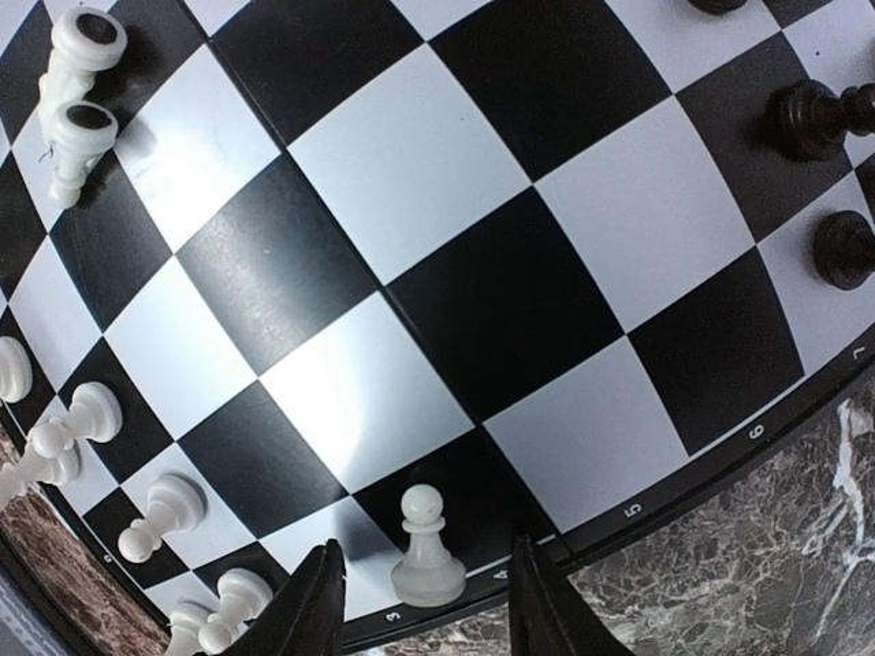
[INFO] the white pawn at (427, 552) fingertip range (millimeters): 5
